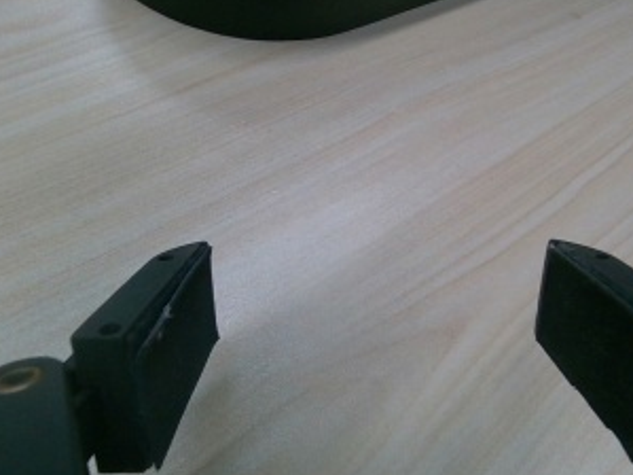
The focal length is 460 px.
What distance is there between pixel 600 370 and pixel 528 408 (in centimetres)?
5.8

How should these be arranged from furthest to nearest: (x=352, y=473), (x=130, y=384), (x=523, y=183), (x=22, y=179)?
1. (x=523, y=183)
2. (x=22, y=179)
3. (x=352, y=473)
4. (x=130, y=384)

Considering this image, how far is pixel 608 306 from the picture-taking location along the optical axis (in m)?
0.075

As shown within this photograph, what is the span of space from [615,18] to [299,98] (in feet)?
0.578

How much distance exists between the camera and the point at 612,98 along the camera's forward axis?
0.196 metres

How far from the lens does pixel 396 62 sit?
0.186 metres

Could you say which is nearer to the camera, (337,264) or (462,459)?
(462,459)

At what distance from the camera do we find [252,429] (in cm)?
11.7

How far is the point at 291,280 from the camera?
13.6 centimetres

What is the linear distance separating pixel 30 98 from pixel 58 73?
0.53 inches

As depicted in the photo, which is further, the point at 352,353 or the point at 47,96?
the point at 47,96

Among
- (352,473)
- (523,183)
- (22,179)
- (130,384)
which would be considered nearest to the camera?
(130,384)

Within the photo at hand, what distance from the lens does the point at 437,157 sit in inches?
6.53

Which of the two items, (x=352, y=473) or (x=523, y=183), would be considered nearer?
(x=352, y=473)

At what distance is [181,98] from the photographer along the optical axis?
161 mm

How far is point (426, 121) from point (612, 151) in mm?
79

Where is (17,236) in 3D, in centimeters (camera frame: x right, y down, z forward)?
(-8.4, 0.0, 13.1)

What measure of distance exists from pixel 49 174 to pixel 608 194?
0.195 m

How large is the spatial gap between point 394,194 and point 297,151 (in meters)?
0.036

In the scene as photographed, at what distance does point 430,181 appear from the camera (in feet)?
0.527

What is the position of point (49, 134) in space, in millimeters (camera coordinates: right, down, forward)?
(-84, -33, 147)

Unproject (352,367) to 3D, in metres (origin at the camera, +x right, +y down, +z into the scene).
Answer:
(0.010, 0.036, 0.128)

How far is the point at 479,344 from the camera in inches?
5.35
